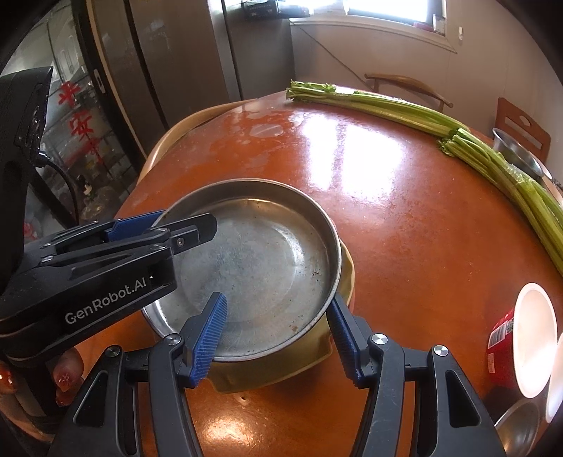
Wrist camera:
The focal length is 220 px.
distance camera to the round steel pan located at [260, 260]:
0.148 m
the surface at [123, 334] minus the surface at [159, 259] depth:
0.092 m
closer to camera (the surface at [138, 291] vs the yellow dish located at [281, 368]):
the surface at [138, 291]
deeper of the surface at [158, 114] and the surface at [420, 168]:
the surface at [158, 114]
foreground pick, the surface at [214, 341] vs the surface at [281, 403]:
the surface at [214, 341]
distance between the round steel pan located at [260, 260] and the yellow dish located at [281, 368]:
0.073 m
